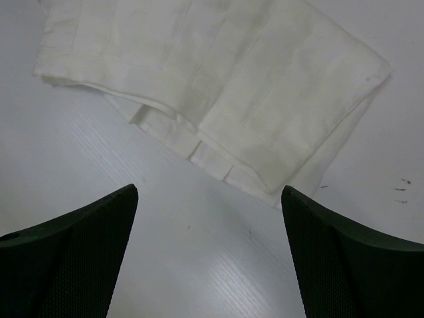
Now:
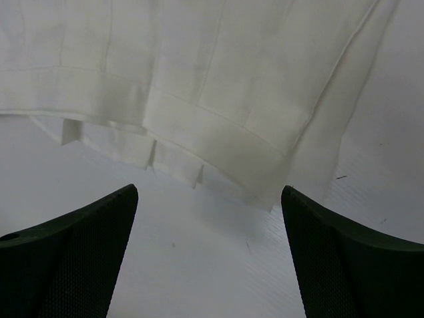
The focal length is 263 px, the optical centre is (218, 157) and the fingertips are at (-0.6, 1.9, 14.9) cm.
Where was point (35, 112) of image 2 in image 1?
[117, 93]
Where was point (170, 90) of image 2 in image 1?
[228, 110]
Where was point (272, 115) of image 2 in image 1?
[290, 144]
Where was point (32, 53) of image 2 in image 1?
[135, 55]
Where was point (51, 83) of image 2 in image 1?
[146, 77]
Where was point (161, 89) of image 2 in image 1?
[222, 108]
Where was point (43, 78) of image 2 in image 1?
[140, 72]
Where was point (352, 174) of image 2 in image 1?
[330, 185]
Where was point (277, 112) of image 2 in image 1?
[294, 144]
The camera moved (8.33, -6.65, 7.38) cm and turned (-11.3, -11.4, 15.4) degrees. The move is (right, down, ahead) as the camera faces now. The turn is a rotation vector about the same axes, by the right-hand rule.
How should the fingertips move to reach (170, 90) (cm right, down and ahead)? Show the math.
Match in image 1: (228, 110)
Lens distortion: small
Without the rotation = (228, 110) rotated by (11.3, 11.4, -15.4) degrees = (262, 44)
Disparity in x = 262 − 170 = 92 px
Pixels from centre = 262 − 218 = 44 px
Depth = (focal length × move right − pixels from centre × move ahead) ÷ disparity = (263 × 8.33 − 44 × 7.38) ÷ 92 = (2190.79 − 324.72) ÷ 92 = 1866.07 ÷ 92 = 20.3 cm
Right of the camera = (x − centre x) × depth ÷ focal length = (170 − 218) × 20.3 ÷ 263 = -3.7 cm
Down from the camera = (y − centre y) × depth ÷ focal length = (90 − 157) × 20.3 ÷ 263 = -5.2 cm
Offset = (right, down, depth) − fingertips = (-3.7, -5.2, 20.3) − (-0.6, 1.9, 14.9) = (-3.1, -7.1, 5.4) cm
Would the fingertips close on that exact spot? no
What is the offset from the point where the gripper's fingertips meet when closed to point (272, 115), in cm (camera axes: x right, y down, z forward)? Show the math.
Match in image 1: (290, 144)
Lens distortion: small
Without the rotation = (290, 144) rotated by (11.3, 11.4, -15.4) degrees = (340, 59)
Disparity in x = 340 − 272 = 68 px
Pixels from centre = 340 − 218 = 122 px
Depth = (focal length × move right − pixels from centre × move ahead) ÷ disparity = (263 × 8.33 − 122 × 7.38) ÷ 68 = (2190.79 − 900.36) ÷ 68 = 1290.43 ÷ 68 = 19.0 cm
Right of the camera = (x − centre x) × depth ÷ focal length = (272 − 218) × 19.0 ÷ 263 = 3.9 cm
Down from the camera = (y − centre y) × depth ÷ focal length = (115 − 157) × 19.0 ÷ 263 = -3.0 cm
Offset = (right, down, depth) − fingertips = (3.9, -3.0, 19.0) − (-0.6, 1.9, 14.9) = (4.5, -4.9, 4.1) cm
Would the fingertips close on that exact spot? no
